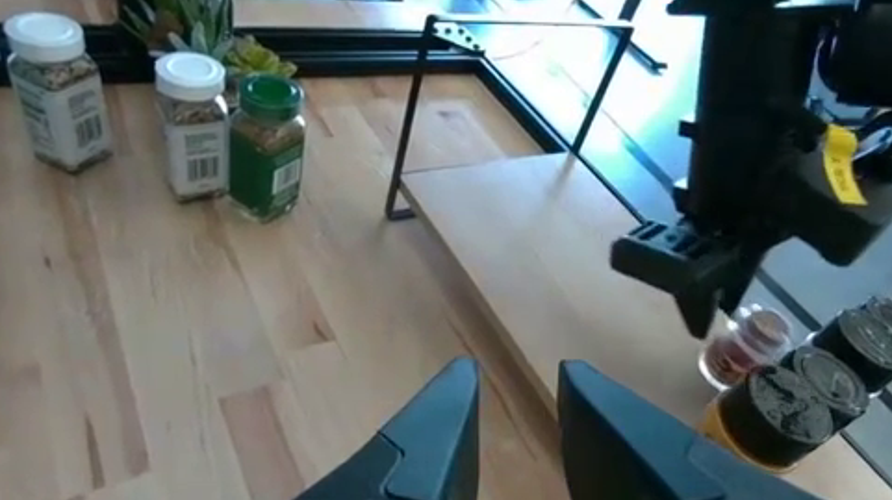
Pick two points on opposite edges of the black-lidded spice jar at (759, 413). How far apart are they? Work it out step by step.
Physical size ≈ 4.7 cm
Opposite edges: (737, 385), (796, 461)
Apparent size = sqrt((796 - 737)^2 + (461 - 385)^2) = 96 px
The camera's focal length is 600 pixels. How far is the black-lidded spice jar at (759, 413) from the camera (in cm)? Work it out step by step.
Distance = focal length * physical size / apparent size = 600 * 4.7 / 96 = 29.4 cm
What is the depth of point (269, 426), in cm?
36.9
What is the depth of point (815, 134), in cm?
32.0
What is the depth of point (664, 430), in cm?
7.5
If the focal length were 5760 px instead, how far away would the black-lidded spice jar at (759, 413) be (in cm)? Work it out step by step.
Distance = focal length * physical size / apparent size = 5760 * 4.7 / 96 = 282.0 cm
